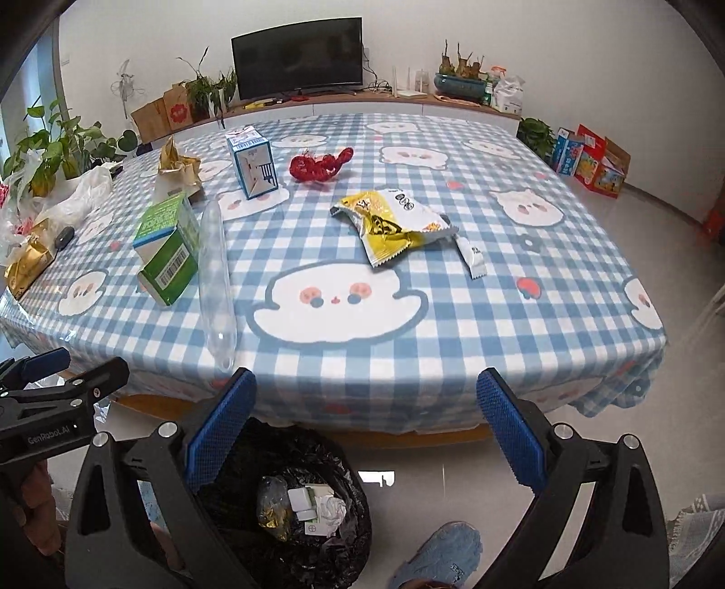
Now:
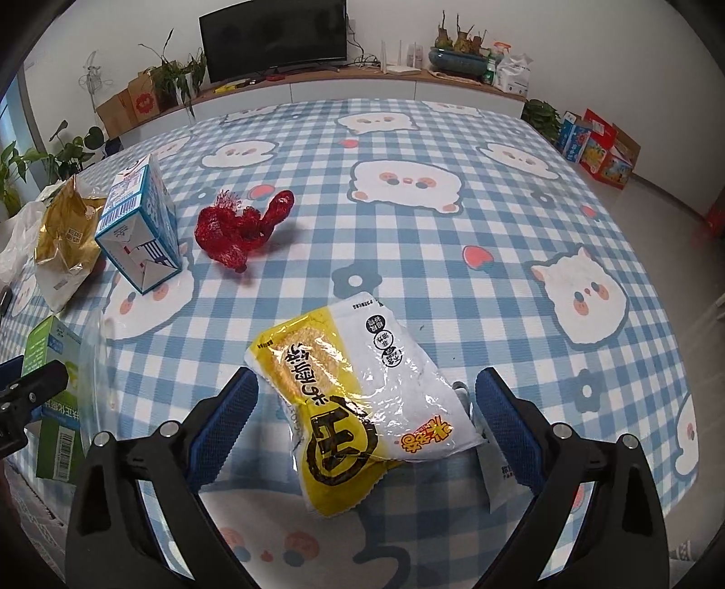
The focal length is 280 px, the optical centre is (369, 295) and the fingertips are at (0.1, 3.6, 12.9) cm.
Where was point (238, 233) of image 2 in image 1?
[320, 167]
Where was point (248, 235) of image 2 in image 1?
[326, 168]
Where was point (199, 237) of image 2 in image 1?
[292, 170]
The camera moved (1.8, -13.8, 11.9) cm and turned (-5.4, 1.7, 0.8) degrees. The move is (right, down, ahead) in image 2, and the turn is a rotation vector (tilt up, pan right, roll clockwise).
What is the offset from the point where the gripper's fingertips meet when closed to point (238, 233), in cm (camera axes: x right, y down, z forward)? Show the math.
Match in image 1: (320, 167)
Lens distortion: too large to triangulate
Depth by eye ≈ 16.9 cm
Right of the camera ≈ -8.8 cm
Down from the camera ≈ -4.1 cm
Offset = (right, down, depth) - fingertips = (-8.8, -4.1, 16.9) - (0.1, 3.6, 12.9) = (-8.9, -7.7, 4.0) cm
Between the fingers? no
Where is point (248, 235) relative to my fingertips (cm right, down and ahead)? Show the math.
Match in image 1: (326, 168)
Lens distortion: too large to triangulate
Depth by eye ≈ 16.7 cm
Right of the camera ≈ -7.8 cm
Down from the camera ≈ -3.9 cm
Offset = (right, down, depth) - fingertips = (-7.8, -3.9, 16.7) - (0.1, 3.6, 12.9) = (-7.9, -7.5, 3.8) cm
Between the fingers? no
